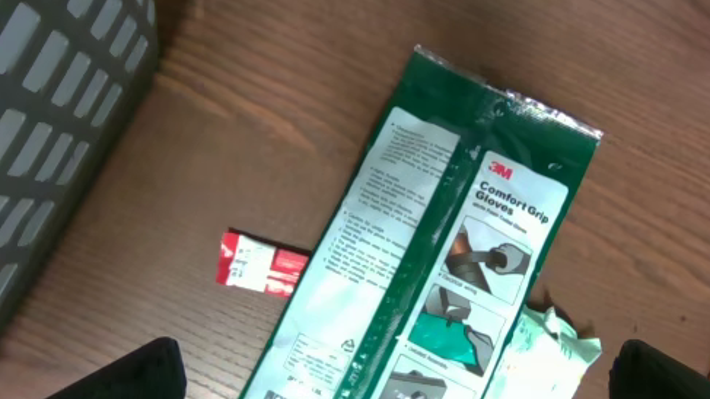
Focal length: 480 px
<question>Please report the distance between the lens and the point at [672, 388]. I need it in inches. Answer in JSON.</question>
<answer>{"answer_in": 2.7}</answer>
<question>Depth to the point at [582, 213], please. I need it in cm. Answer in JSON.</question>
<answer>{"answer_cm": 32.7}</answer>
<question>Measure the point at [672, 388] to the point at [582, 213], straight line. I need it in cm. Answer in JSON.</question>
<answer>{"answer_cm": 28.2}</answer>
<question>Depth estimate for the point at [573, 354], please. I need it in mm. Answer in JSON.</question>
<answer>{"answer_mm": 283}</answer>
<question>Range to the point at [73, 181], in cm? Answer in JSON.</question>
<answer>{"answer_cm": 27.9}</answer>
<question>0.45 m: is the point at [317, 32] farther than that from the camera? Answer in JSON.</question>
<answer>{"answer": false}</answer>
